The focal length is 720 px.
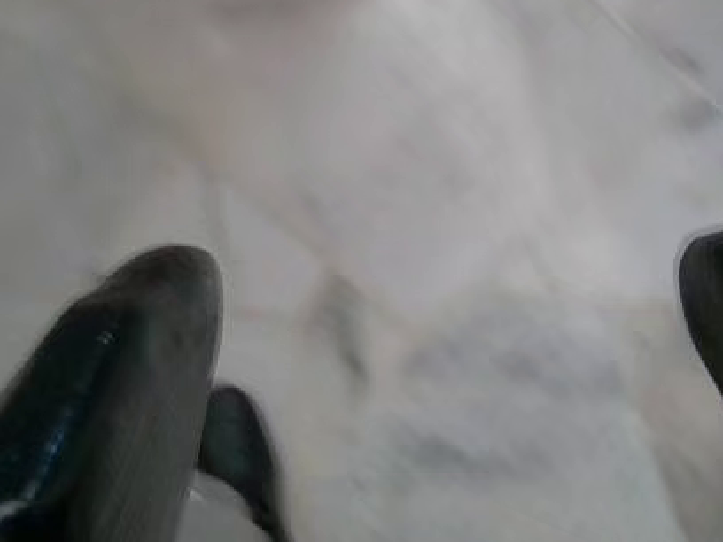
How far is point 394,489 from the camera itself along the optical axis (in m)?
0.677

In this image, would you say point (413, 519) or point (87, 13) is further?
point (87, 13)

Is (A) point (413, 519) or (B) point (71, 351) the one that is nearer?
(B) point (71, 351)

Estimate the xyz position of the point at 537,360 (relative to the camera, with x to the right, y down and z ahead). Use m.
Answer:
(0.170, 0.085, 0.690)

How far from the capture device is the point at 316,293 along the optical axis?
0.710 m

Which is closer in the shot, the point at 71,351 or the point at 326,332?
the point at 71,351

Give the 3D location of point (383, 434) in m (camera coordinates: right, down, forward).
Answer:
(0.021, 0.154, 0.686)

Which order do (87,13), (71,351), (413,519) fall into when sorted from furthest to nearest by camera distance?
1. (87,13)
2. (413,519)
3. (71,351)

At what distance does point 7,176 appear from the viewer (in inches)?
31.69

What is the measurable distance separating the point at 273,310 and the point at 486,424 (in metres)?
0.232

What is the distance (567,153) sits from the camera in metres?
0.722

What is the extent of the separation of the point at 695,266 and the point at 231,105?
0.735 m

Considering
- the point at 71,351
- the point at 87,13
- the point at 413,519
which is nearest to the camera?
the point at 71,351

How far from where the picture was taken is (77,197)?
791 millimetres

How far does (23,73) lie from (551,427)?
689mm

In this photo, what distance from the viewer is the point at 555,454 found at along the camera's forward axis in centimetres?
67.7

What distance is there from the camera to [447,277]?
70.6cm

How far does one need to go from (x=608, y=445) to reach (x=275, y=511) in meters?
0.314

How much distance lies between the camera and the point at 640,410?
680mm

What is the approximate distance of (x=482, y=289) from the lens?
70.3 centimetres

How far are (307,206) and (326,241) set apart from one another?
0.044 meters

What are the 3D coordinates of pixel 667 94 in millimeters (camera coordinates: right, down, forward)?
(324, -187, 744)

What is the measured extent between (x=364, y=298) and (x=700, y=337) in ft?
2.005
